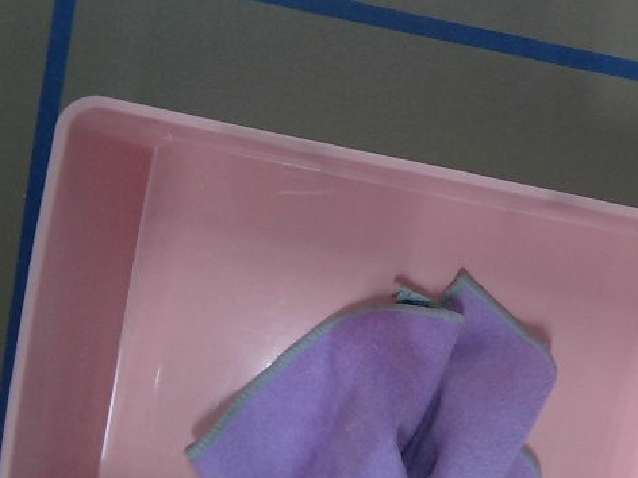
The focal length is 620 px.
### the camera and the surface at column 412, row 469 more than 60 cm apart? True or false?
False.

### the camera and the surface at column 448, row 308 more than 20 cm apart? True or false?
True.

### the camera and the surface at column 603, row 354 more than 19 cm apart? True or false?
True.

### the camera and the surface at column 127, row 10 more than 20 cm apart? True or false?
True.

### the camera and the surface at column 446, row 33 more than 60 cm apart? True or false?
False.

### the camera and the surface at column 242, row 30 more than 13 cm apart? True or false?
True.

